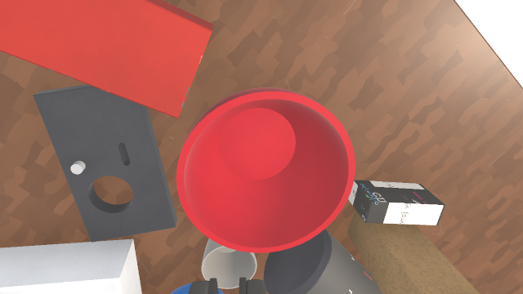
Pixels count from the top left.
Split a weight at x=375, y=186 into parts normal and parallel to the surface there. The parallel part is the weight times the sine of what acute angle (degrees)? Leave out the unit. 90
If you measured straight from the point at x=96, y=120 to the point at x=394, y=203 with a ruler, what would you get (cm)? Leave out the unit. 24
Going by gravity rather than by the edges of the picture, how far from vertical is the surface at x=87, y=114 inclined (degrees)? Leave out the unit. 90
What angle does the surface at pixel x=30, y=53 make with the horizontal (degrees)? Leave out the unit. 0
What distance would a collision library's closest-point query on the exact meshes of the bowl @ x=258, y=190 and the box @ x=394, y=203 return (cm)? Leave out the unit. 4
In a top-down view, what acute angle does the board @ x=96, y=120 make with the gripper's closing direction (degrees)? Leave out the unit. 84
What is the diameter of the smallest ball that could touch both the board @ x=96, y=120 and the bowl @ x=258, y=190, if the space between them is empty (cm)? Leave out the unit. 3
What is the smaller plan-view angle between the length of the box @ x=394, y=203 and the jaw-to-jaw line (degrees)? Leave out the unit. 8
